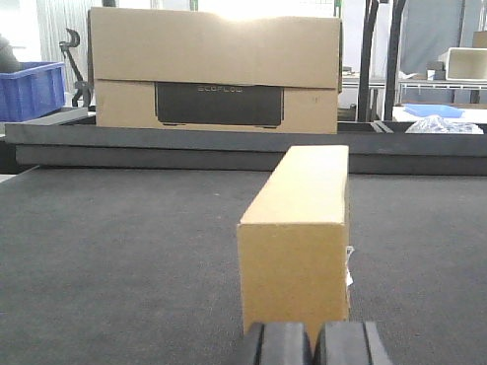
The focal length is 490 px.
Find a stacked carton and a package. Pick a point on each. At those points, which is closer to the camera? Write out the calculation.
Stacked carton: pixel (215, 70), depth ≈ 95.2 cm
Package: pixel (296, 238), depth ≈ 25.5 cm
Comparison: 25.5 < 95.2
Answer: package
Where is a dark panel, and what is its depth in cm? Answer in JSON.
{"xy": [219, 104], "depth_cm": 97.2}
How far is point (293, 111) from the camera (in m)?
0.984
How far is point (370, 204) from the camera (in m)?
0.811
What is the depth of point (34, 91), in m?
1.701
